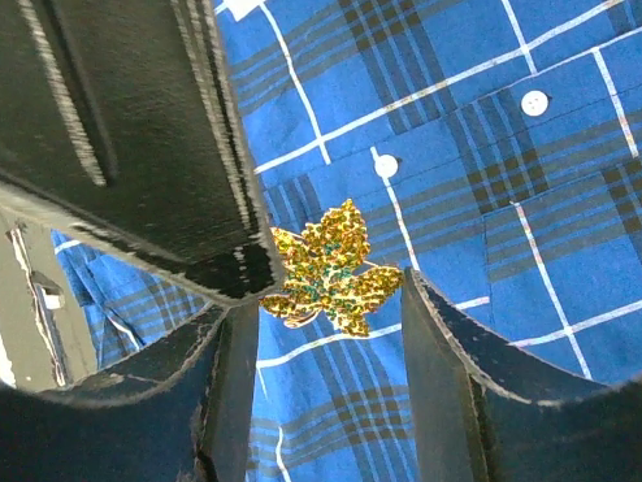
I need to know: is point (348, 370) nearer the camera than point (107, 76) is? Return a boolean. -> false
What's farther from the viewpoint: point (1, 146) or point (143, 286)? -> point (143, 286)
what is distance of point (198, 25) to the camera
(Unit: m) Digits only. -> 0.082
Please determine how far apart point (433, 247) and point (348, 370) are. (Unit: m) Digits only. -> 0.090
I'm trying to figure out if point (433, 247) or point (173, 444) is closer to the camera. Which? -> point (173, 444)
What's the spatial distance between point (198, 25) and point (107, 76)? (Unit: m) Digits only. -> 0.017
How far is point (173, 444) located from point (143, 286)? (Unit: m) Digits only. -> 0.310
